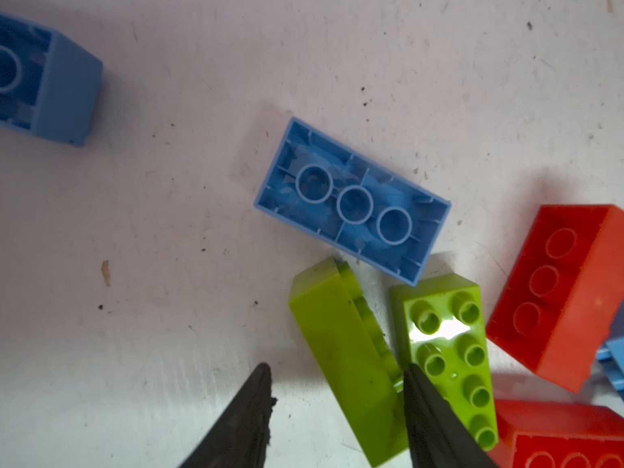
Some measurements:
fingertip-nearest of the studs-up green neighbour, the green brick located at (345,367) = the green brick
end effector lateral offset to the upturned blue brick located at (352,200) = right: 0.3in
tool-frame up/down offset to the upturned blue brick located at (352,200) = up: 2.0in
fingertip advance needed to reach the upturned blue brick located at (352,200) = 1.3in
